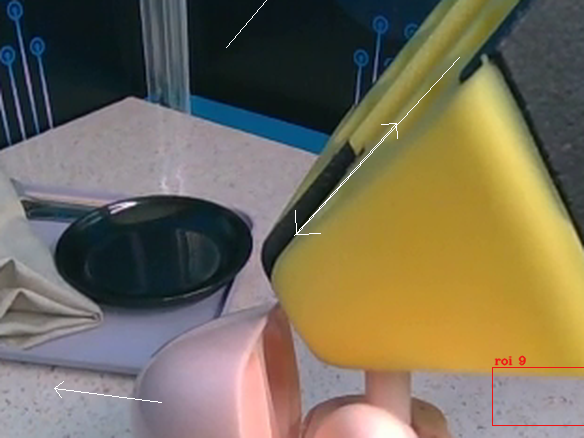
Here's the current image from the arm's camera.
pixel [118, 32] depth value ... 0.872 m.
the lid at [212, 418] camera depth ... 0.072 m.
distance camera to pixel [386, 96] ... 0.109 m.
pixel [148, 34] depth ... 0.905 m.
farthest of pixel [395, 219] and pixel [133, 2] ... Pixel [133, 2].
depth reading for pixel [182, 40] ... 0.911 m.
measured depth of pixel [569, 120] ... 0.065 m.
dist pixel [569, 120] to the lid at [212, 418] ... 0.044 m.
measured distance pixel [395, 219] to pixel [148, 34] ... 0.874 m.
